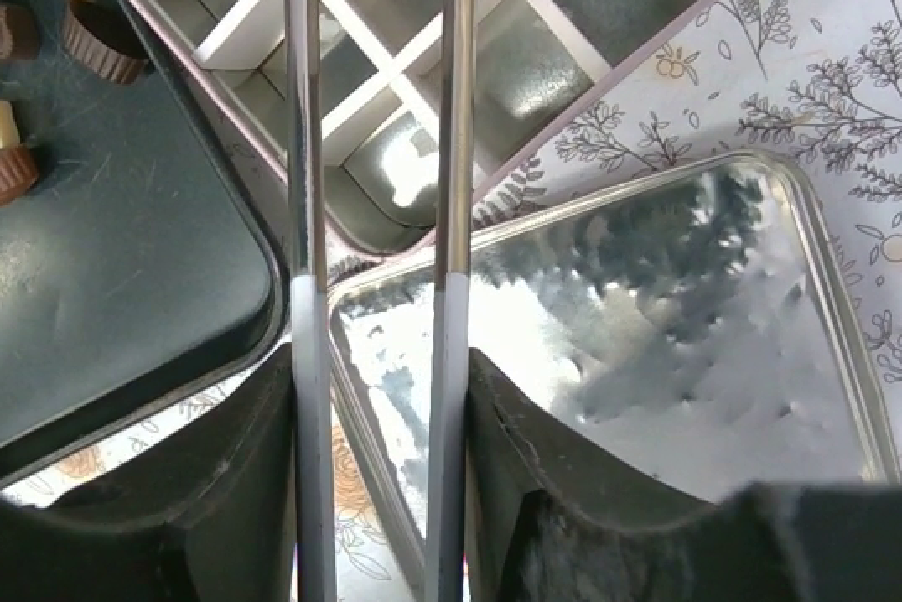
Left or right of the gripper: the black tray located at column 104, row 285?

My answer: left.

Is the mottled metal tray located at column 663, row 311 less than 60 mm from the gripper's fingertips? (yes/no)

no

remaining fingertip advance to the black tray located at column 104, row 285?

That'd be 11.7 cm.

